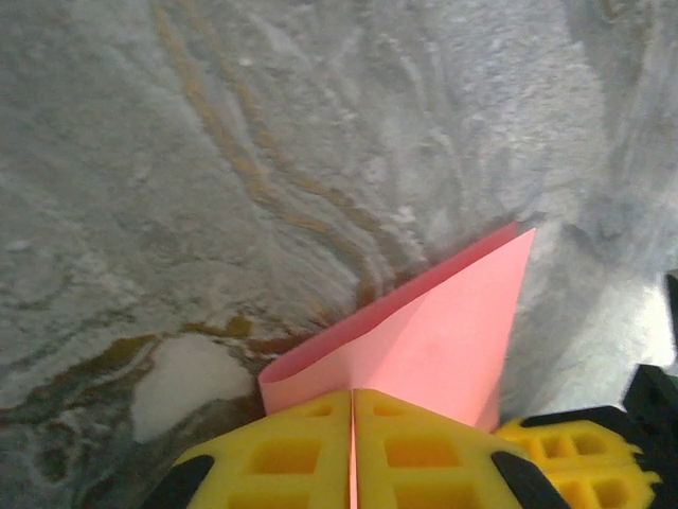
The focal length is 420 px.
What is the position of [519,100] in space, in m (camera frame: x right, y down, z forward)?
(0.049, -0.043, 0.116)

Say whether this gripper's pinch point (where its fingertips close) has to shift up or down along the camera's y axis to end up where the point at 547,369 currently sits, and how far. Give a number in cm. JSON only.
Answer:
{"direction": "down", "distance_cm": 2.0}

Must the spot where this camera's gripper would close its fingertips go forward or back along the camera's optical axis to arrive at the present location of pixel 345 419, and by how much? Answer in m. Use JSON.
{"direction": "back", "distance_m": 0.018}

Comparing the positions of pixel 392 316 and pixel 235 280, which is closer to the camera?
pixel 235 280

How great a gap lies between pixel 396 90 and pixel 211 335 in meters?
0.06

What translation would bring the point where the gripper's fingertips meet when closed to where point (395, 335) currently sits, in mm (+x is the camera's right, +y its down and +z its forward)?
(12, -15, 11)

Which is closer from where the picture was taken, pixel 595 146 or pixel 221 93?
pixel 221 93

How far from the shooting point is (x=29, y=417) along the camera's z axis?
0.185 ft

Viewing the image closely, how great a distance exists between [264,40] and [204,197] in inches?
1.02

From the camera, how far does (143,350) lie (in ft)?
0.21

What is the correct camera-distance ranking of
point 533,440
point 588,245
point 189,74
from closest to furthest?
point 189,74, point 533,440, point 588,245

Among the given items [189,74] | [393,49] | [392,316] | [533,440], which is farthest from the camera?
[533,440]

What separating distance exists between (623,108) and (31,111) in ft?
0.65

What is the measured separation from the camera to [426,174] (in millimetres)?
98

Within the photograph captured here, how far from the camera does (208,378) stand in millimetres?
74

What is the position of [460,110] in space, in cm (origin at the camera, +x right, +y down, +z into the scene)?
(2.8, -3.5, 10.0)

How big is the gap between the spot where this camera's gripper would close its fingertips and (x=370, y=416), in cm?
1.8

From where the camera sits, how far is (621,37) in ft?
0.49

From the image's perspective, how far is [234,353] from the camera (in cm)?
7.6

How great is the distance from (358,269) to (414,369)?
0.131 ft

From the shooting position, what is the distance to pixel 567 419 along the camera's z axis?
16.2 centimetres

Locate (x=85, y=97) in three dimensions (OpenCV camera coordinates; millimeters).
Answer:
(-32, -20, 51)

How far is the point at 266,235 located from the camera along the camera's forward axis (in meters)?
0.07

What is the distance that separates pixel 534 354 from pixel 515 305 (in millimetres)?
43

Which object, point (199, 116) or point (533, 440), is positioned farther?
point (533, 440)

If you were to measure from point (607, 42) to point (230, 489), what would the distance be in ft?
0.57

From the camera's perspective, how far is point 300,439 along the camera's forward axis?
0.07 m
